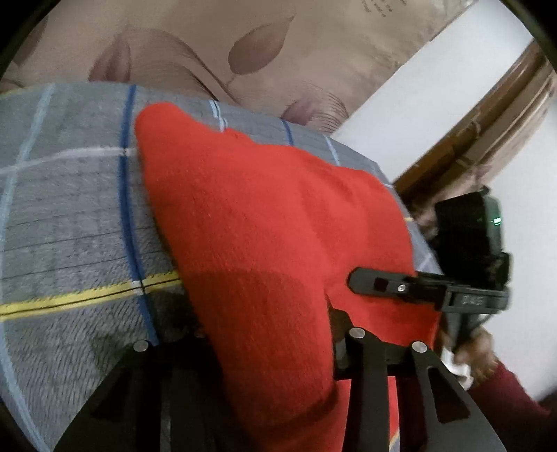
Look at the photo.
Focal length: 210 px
Operator: Check: the surface at (194, 59) nearer than 30 centimeters to camera?
Robot: yes
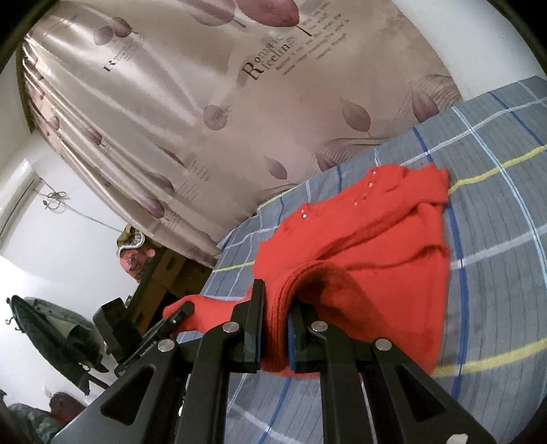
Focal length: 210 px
Operator: Check: the surface at (310, 348) nearer than 16 centimeters to camera?
Robot: yes
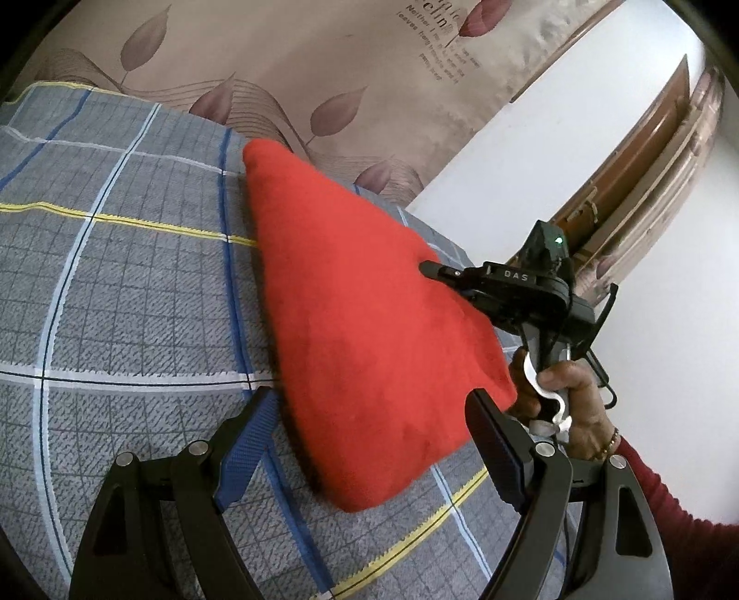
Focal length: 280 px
Operator: Check: the surface at (147, 449) nearer than 5 centimeters to camera?
Robot: no
